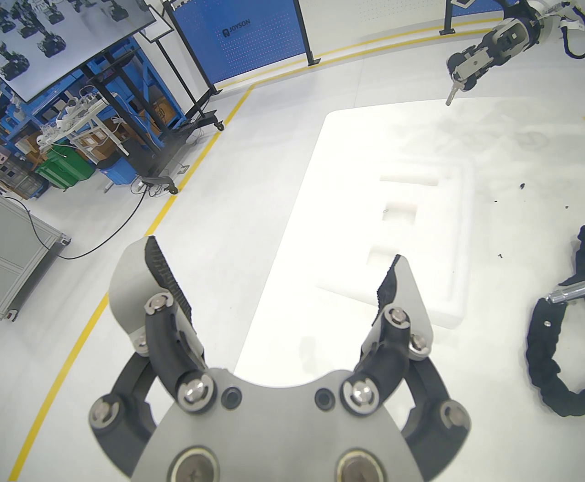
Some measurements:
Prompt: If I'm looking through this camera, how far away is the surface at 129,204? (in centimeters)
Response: 218.8 centimeters

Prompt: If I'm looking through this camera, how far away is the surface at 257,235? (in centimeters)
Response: 131.9 centimeters

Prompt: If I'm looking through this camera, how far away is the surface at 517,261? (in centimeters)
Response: 29.3 centimeters

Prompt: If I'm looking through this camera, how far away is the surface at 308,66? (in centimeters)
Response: 262.7 centimeters

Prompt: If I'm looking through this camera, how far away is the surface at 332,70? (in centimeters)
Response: 233.8 centimeters

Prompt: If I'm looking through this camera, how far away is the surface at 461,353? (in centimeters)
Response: 25.7 centimeters

